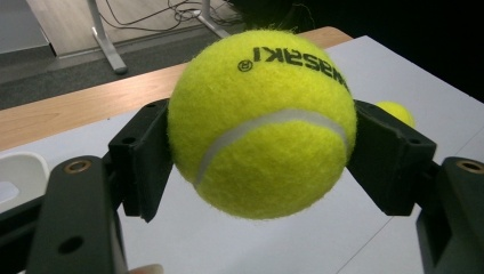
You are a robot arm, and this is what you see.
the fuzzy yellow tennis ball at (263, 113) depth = 2.8 inches
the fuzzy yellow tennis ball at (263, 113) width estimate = 2.6 inches
